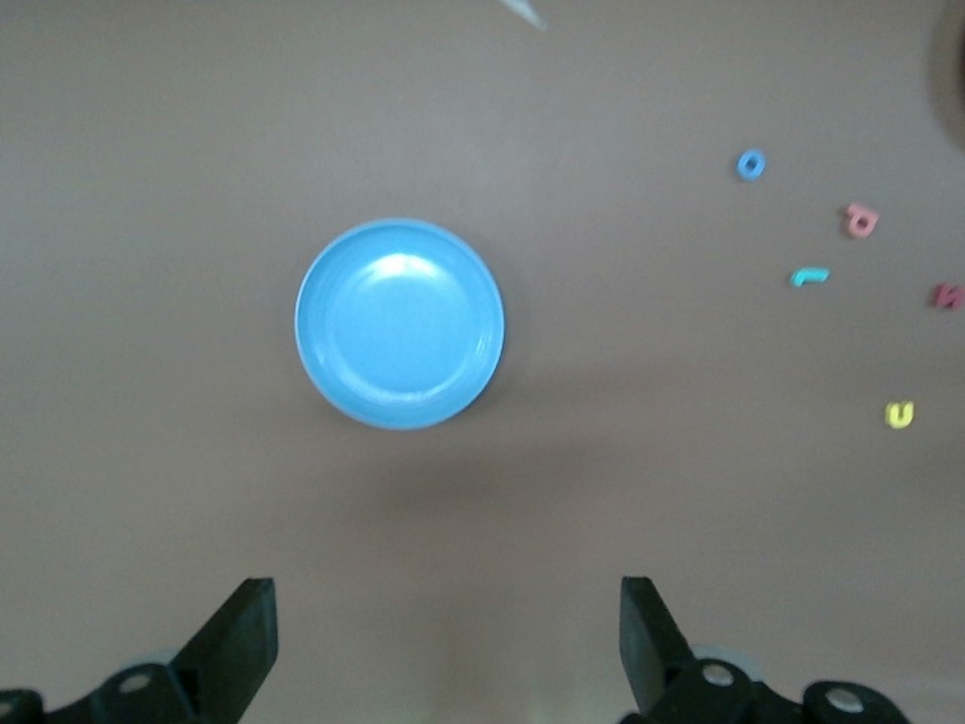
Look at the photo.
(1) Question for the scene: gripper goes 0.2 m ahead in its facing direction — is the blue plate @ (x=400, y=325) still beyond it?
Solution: yep
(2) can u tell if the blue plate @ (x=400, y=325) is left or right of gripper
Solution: left
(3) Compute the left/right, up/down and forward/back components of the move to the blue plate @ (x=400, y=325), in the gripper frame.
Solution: left: 0.075 m, up: 0.068 m and forward: 0.415 m
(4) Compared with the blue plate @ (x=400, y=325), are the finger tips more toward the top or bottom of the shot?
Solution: bottom
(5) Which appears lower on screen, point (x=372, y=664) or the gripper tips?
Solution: point (x=372, y=664)
